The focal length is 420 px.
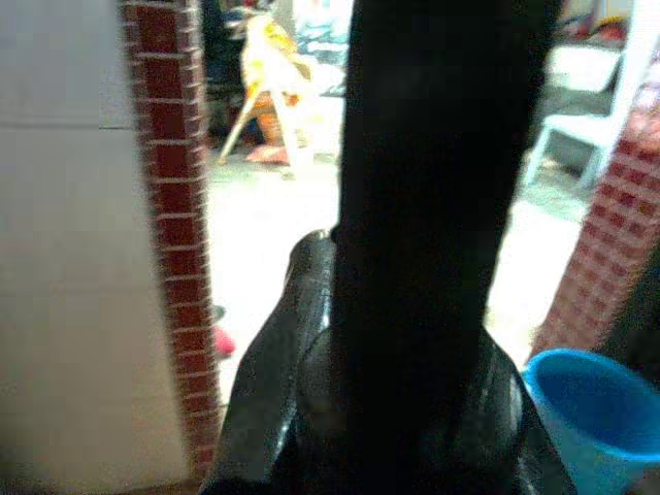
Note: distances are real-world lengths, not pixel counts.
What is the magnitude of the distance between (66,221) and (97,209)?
4.3 cm

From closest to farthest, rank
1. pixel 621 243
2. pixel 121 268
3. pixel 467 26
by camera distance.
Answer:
pixel 467 26 < pixel 121 268 < pixel 621 243

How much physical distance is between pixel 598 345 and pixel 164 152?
1.007 metres

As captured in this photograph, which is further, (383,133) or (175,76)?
(175,76)

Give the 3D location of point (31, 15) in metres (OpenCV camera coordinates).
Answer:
(-0.295, -0.224, 0.413)

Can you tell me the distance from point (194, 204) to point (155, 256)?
0.099 m

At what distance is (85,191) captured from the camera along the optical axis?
0.517 metres

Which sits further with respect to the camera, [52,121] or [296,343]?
[52,121]

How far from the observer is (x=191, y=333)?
663mm

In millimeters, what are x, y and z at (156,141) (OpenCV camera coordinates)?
(-210, -123, 499)

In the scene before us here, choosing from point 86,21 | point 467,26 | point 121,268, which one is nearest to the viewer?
point 467,26

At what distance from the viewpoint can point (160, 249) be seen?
1.892 ft

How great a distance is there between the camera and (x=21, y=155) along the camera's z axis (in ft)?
1.579

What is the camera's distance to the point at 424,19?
0.171 feet

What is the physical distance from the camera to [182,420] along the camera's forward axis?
29.92 inches

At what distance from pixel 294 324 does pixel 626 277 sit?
1046 millimetres

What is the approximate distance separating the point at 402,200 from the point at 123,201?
0.550 meters

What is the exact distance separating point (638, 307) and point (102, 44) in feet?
3.475

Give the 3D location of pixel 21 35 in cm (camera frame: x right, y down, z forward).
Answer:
(-31.0, -20.8, 42.0)

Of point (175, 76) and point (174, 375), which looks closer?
point (175, 76)

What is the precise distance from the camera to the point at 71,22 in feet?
1.376

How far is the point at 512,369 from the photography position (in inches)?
2.56

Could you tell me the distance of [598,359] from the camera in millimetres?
907
